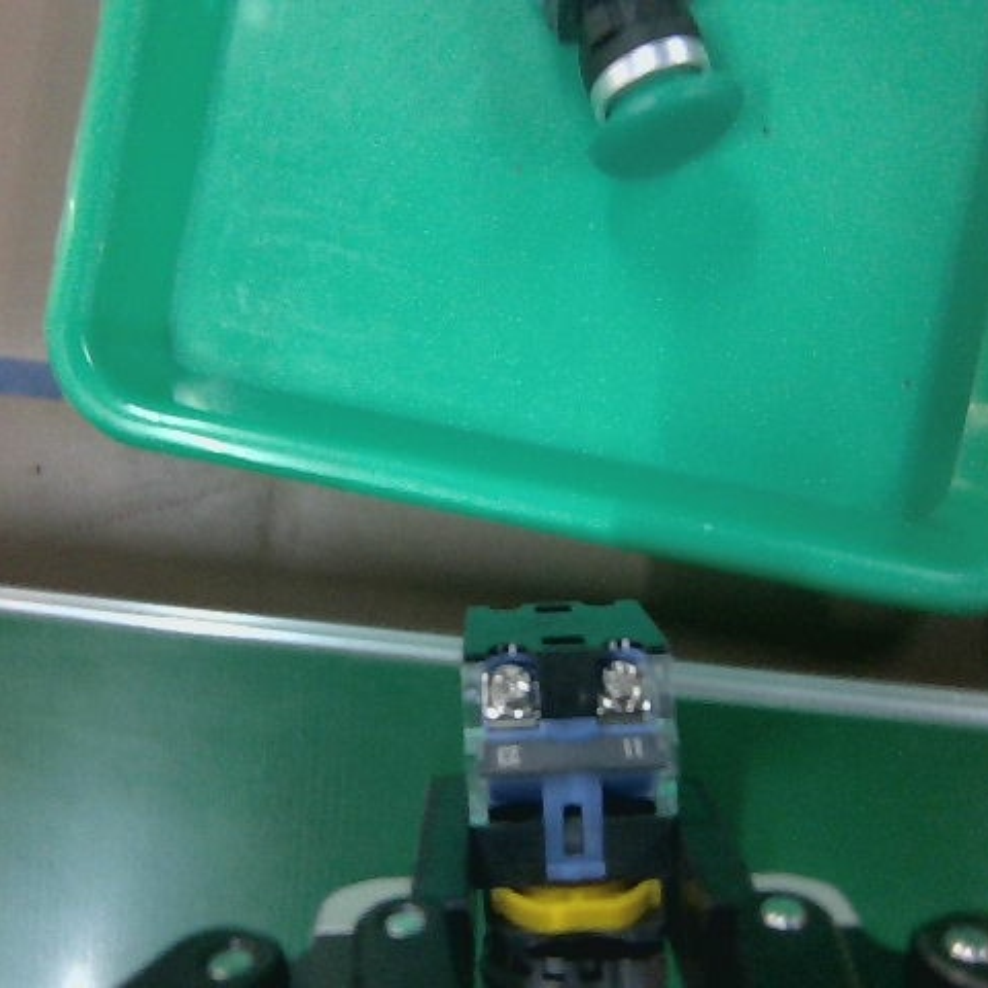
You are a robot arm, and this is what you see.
In this picture, the green tray @ (812,355) is left of the gripper or right?
Answer:
In the photo, the green tray @ (812,355) is found to the right of the gripper.
how far away is the green tray @ (812,355) from the camera in this shot
Answer:
The camera depth at the green tray @ (812,355) is 24.9 centimeters.
